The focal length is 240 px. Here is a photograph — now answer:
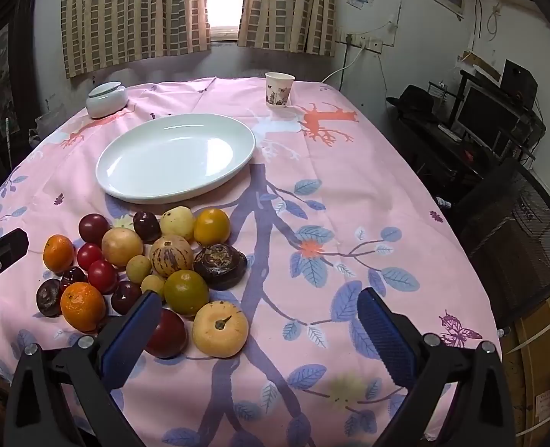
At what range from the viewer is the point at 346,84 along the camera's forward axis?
1.12 meters

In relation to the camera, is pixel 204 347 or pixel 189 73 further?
pixel 189 73

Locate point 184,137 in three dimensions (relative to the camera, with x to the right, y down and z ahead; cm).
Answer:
(-16.3, -15.8, 39.0)

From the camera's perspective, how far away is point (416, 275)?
228mm

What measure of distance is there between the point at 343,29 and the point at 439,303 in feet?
4.36

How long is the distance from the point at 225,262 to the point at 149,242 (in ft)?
0.34

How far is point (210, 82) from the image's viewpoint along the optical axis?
25.80 inches

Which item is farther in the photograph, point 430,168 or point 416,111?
point 416,111

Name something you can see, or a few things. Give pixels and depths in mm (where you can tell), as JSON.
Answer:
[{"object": "paper cup", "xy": [279, 90], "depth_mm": 501}, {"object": "monitor", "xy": [486, 115]}, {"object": "yellow fruit", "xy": [220, 329], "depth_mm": 160}, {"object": "black mesh chair", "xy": [513, 234]}, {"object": "empty pale-green oval plate", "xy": [175, 157], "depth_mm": 346}, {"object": "dark red plum", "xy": [166, 334], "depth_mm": 146}]

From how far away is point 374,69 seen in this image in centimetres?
105.7

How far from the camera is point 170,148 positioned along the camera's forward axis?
1.189 ft

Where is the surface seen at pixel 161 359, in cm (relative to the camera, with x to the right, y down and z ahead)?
(-8.8, 10.7, 14.7)

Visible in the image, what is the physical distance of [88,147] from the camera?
374 mm

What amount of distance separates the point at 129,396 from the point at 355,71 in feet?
4.84

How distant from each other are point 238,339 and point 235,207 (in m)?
0.17

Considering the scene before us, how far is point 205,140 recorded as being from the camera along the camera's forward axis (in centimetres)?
38.6

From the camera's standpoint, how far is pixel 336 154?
0.39 meters

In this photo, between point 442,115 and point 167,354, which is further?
point 442,115
